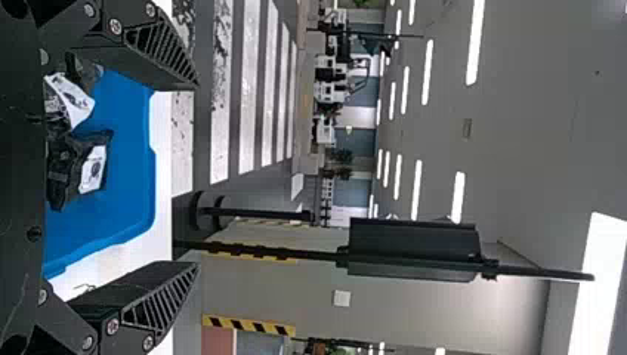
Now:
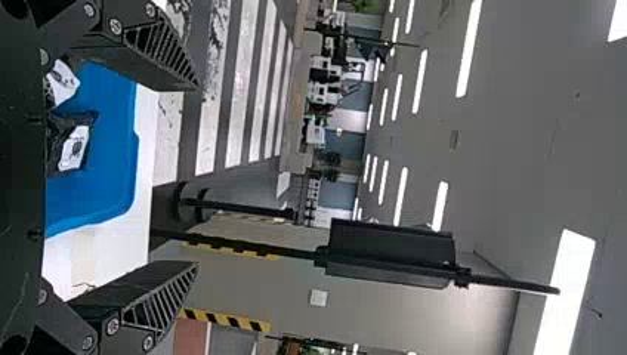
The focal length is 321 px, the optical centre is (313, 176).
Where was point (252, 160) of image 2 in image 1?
[264, 164]
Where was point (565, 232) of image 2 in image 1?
[595, 216]
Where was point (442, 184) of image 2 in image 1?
[459, 175]
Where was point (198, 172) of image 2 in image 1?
[214, 180]
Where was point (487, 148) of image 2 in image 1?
[503, 135]
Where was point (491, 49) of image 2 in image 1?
[500, 33]
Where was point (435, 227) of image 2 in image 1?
[455, 218]
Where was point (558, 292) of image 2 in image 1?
[591, 278]
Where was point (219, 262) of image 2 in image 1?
[240, 268]
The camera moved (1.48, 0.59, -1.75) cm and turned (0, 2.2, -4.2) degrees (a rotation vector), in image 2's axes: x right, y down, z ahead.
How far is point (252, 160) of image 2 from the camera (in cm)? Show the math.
In image 1: (264, 164)
Lens distortion: small
Corrected for the turn = (264, 164) rotated by (0, -2.2, 4.2) degrees = (252, 160)
Shift in x = 252 − 252 = 0 px, too small to triangulate
Depth ≈ 459.4 cm
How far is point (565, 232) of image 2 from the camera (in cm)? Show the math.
In image 1: (595, 216)
Lens distortion: small
Corrected for the turn = (595, 216) rotated by (0, -2.2, 4.2) degrees = (570, 234)
Shift in x = 570 − 565 = 5 px, too small to triangulate
Depth ≈ 203.5 cm
